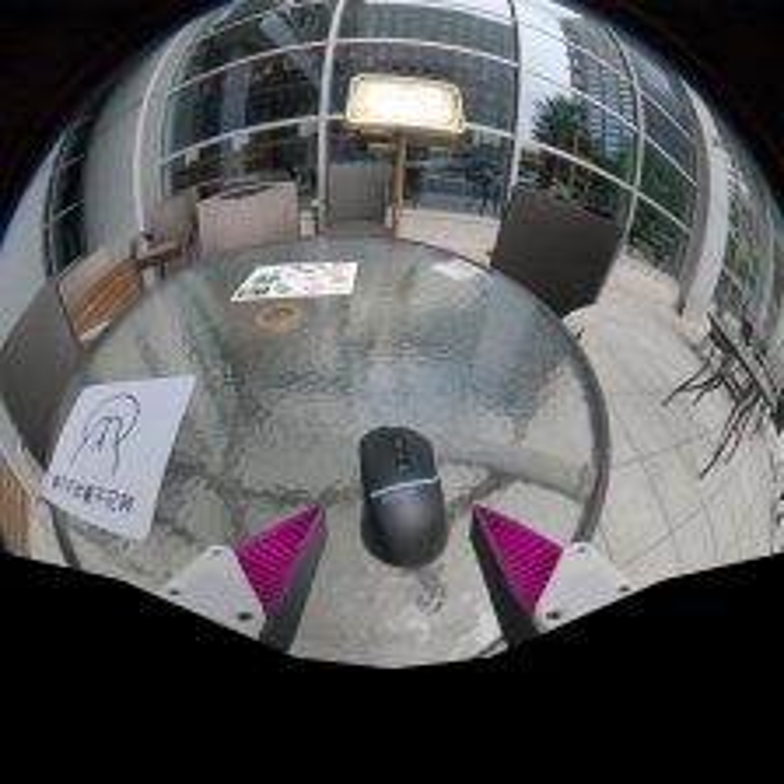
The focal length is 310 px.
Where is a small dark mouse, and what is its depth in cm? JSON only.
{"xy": [404, 516], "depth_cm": 18.3}
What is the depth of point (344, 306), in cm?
44.5
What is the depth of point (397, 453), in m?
0.218
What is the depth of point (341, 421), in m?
0.285
